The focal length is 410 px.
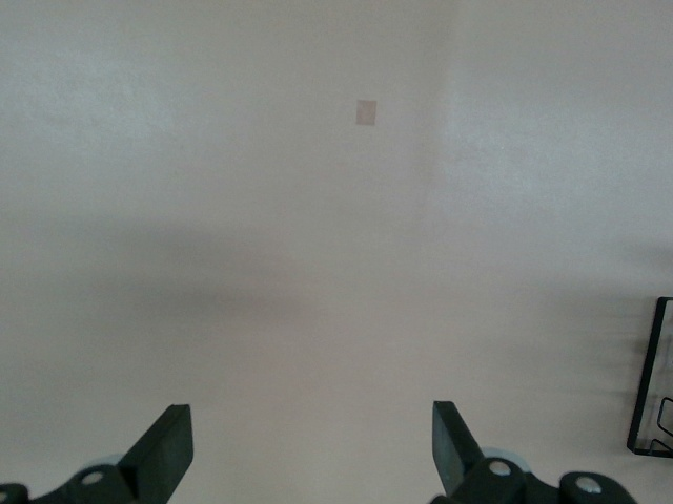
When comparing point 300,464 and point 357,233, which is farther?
point 300,464

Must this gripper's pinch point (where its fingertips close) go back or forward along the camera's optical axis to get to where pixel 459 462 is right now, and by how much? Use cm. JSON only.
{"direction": "back", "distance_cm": 5.0}

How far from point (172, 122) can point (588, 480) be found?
53.9cm

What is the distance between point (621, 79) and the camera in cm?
49.4

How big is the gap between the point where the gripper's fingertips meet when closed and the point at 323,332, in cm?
39.0

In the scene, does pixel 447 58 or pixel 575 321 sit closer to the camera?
pixel 447 58

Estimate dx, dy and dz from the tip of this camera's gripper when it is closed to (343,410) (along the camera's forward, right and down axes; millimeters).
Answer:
(407, 15, 154)

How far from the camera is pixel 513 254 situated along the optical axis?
532 mm

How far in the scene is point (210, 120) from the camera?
1.661 feet

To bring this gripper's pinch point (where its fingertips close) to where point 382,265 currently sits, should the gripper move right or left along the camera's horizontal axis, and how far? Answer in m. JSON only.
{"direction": "right", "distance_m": 0.066}

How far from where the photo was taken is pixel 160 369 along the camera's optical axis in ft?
1.848

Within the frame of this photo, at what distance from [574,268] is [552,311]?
6.4 centimetres

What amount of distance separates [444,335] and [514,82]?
0.333 m

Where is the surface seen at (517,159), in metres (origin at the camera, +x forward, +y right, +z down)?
(0.511, 0.224, -0.123)

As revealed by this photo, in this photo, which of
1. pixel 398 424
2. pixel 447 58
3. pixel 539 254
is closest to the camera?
pixel 447 58

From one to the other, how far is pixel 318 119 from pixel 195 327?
1.049 ft

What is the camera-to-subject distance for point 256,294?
21.42 inches

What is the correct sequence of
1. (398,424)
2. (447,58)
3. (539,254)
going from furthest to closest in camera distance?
(398,424) → (539,254) → (447,58)

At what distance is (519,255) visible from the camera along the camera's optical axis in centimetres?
53.2

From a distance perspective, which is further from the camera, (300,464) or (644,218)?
(300,464)

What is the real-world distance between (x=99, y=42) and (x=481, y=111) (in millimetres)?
475

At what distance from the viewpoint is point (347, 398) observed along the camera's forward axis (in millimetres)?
568

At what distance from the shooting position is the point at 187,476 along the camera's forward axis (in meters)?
0.592

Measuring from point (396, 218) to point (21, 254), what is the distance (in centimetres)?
49.9

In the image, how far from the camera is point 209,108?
504 millimetres

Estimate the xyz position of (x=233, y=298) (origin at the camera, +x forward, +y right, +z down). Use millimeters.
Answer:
(545, -142, 56)

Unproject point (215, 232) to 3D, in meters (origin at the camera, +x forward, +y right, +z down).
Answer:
(0.530, -0.162, -0.031)
